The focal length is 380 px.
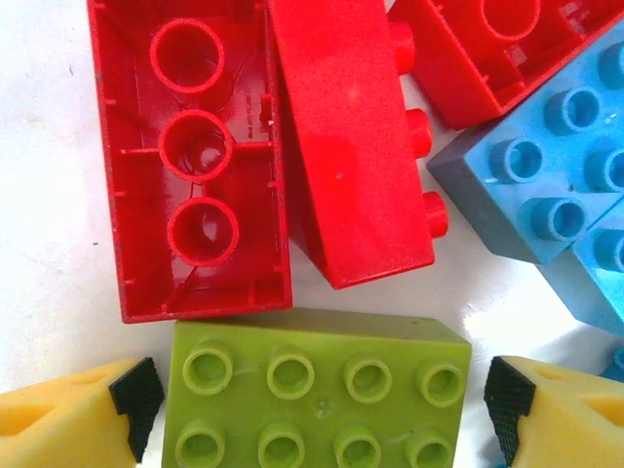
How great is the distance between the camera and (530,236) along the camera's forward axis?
0.08 m

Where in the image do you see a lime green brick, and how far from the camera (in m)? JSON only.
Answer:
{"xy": [317, 375], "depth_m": 0.078}

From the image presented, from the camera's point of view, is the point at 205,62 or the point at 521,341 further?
the point at 521,341

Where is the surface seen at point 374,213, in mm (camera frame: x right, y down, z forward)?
(10, -3, 64)

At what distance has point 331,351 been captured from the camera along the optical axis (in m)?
0.08

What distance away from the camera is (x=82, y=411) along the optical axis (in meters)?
0.07

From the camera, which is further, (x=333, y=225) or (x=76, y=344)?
(x=76, y=344)

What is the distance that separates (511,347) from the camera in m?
0.10

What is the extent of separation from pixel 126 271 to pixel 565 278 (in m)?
0.10

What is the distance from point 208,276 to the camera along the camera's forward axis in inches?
3.34

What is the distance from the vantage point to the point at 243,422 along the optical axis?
7.6 centimetres

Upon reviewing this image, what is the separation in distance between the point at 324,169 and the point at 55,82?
0.218 ft

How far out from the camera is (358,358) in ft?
0.25

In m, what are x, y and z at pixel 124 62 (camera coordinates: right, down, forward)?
(-0.037, -0.033, 0.074)

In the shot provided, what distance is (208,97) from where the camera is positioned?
0.07 meters

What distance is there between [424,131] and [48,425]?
81 mm

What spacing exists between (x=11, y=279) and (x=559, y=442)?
11.7 cm
